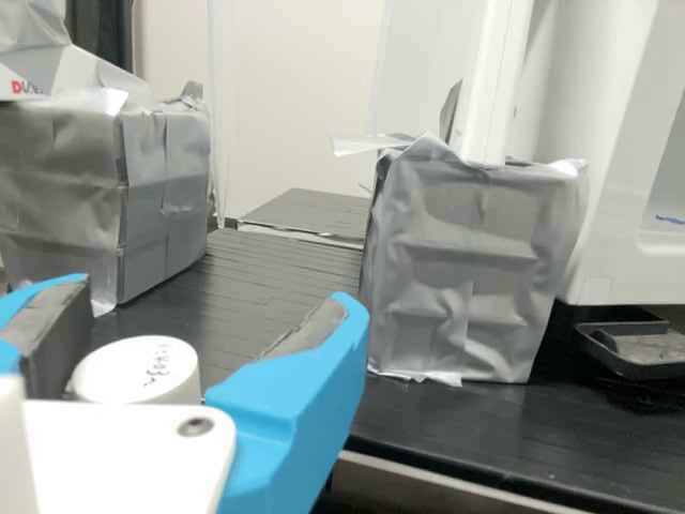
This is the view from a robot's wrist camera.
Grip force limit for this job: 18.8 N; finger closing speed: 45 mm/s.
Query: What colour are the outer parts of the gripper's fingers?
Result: The outer parts of the gripper's fingers are bright blue.
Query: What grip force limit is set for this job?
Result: The grip force limit is set to 18.8 N.
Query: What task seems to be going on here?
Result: Grasping a round, white-topped object
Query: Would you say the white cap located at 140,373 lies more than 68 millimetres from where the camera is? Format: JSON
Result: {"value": true}
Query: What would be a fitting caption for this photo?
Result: A gripper reaches around a round white object on a dark bench, with silver-wrapped blocks behind it.
